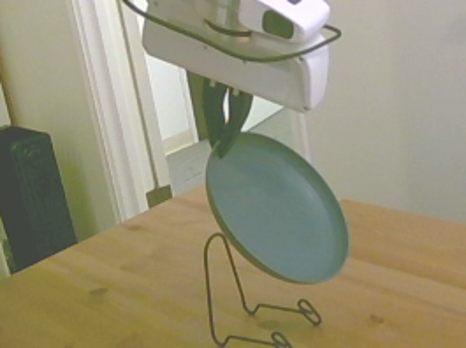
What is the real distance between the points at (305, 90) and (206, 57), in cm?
11.1
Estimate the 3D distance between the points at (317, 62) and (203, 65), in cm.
12.7
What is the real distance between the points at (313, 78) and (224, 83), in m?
0.11
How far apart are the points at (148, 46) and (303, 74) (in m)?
0.18
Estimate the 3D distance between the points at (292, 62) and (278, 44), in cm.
2.4
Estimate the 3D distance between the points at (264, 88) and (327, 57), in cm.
7.1
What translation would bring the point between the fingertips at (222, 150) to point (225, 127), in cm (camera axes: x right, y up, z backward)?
0.8, 2.7, 3.1
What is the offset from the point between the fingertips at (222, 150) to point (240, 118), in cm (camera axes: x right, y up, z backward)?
2.4, 3.6, 3.7
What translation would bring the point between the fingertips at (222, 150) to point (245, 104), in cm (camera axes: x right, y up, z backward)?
3.1, 5.1, 4.6
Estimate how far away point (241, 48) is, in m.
0.68
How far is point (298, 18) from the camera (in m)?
0.63
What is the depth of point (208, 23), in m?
0.67
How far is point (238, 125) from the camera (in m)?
0.74
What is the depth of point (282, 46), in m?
0.65
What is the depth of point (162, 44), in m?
0.71
